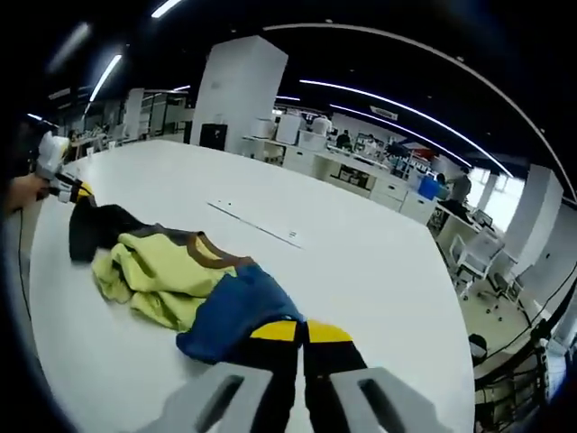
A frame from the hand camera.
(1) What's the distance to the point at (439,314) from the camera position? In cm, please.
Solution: It's about 30.5cm away.
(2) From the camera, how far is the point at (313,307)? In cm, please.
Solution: Roughly 27.8cm from the viewpoint.
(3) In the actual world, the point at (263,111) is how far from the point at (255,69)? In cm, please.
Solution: Approximately 80.4cm.
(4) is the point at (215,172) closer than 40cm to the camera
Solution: No
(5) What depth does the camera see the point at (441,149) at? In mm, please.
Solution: It's roughly 4428mm from the lens.
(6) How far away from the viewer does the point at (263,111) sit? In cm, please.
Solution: Approximately 278.3cm.
